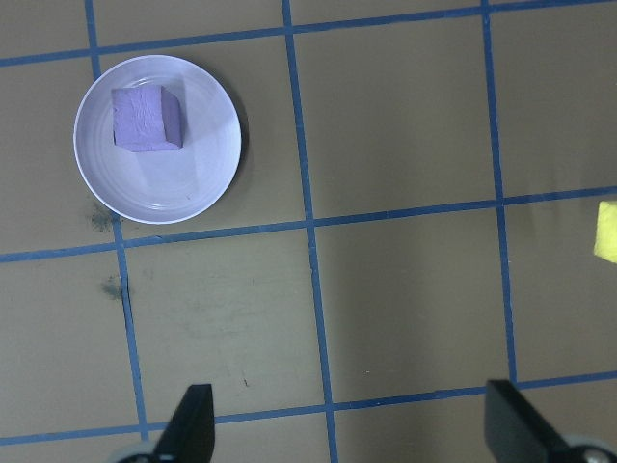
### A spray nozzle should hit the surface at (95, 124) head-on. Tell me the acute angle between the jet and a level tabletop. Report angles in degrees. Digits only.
58

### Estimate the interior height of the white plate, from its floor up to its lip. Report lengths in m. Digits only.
0.023

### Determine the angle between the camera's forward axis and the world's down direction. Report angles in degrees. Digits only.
3

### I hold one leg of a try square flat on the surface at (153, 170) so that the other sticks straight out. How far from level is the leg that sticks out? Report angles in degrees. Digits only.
88

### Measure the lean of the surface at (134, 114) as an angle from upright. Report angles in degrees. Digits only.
88

